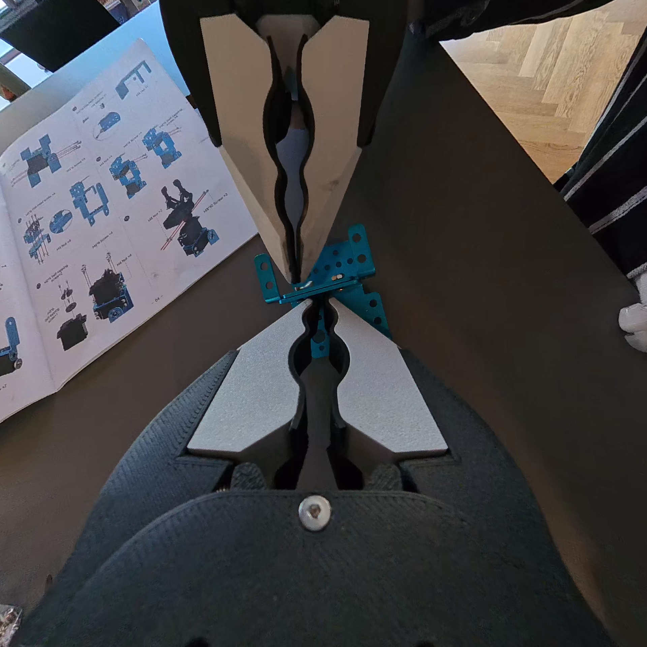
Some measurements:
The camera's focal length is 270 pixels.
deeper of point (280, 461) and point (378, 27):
point (378, 27)
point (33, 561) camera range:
17.9 cm
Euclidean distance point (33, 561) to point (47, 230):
25.7 cm
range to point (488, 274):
14.8 cm
